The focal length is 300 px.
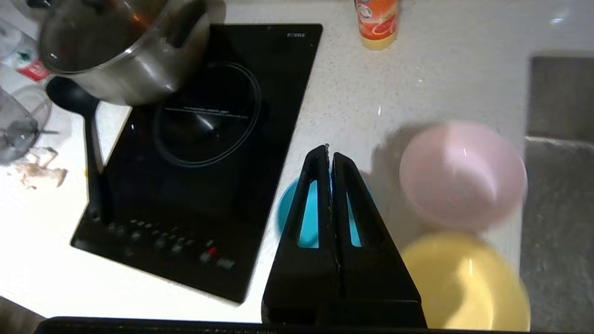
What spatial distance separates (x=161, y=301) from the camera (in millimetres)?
408

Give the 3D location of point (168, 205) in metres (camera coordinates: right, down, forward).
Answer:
(-0.189, 0.050, 0.441)

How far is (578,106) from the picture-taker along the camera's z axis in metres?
0.342

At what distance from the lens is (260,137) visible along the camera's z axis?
1.442 ft

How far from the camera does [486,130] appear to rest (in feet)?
1.133

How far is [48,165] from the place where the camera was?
0.549 m

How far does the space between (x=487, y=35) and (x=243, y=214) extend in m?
0.403

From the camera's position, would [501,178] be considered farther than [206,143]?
No

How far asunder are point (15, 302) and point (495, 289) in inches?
26.21

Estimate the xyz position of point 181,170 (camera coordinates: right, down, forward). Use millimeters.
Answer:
(-175, -1, 455)

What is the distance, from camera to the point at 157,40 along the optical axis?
0.406 meters

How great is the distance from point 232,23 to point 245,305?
17.88 inches

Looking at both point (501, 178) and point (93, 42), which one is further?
point (93, 42)

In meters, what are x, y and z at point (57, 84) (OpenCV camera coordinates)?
(-0.460, -0.167, 0.573)

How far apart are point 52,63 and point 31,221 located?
0.275 metres

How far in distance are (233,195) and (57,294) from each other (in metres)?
0.316

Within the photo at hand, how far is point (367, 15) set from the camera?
39.3cm

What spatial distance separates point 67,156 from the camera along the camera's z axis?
21.32 inches

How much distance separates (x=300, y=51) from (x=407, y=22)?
162 mm

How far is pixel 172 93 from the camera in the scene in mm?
484
